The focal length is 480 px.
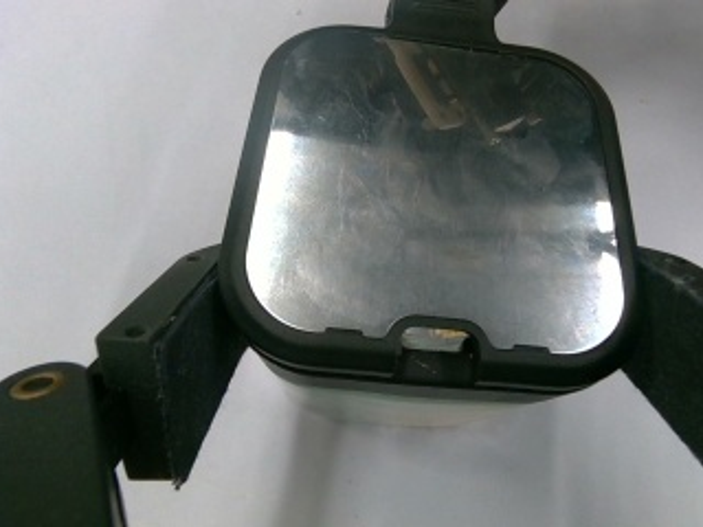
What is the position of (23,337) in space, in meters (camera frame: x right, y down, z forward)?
(-0.109, 0.024, 0.163)

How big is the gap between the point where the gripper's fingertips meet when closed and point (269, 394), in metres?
0.075

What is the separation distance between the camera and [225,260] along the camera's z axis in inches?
2.97

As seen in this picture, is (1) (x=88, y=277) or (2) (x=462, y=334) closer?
(2) (x=462, y=334)

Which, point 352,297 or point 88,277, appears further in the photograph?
point 88,277

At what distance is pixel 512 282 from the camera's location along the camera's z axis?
0.074 m

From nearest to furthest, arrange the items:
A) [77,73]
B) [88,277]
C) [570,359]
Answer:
[570,359], [88,277], [77,73]

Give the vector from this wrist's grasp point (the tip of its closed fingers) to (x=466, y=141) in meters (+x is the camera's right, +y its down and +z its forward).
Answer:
(0.004, -0.024, -0.028)

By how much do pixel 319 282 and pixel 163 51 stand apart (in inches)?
7.26

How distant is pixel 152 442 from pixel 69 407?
1.3cm

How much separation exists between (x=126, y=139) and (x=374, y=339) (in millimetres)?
166

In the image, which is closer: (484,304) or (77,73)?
(484,304)

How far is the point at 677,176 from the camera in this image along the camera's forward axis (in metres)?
0.193

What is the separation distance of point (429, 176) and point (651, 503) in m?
0.140

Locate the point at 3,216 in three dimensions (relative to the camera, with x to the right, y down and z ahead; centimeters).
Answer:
(-12.7, -1.7, 18.0)

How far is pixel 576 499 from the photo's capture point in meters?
0.146

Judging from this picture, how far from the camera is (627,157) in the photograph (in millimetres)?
196

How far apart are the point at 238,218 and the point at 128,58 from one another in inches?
6.85

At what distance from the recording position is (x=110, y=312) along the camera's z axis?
6.58 inches

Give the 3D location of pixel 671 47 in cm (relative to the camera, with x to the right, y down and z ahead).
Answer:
(15.4, -10.4, 22.0)

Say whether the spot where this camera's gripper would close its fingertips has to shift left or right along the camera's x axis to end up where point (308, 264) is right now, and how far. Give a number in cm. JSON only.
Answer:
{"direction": "left", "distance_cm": 2.3}

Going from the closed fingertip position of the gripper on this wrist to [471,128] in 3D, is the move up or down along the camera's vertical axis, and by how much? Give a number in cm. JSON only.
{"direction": "up", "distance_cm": 2.6}

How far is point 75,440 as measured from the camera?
2.25 inches

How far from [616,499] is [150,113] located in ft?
0.728

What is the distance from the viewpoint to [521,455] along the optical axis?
0.496ft

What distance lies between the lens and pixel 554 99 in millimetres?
86

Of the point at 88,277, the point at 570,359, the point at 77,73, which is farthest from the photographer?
the point at 77,73
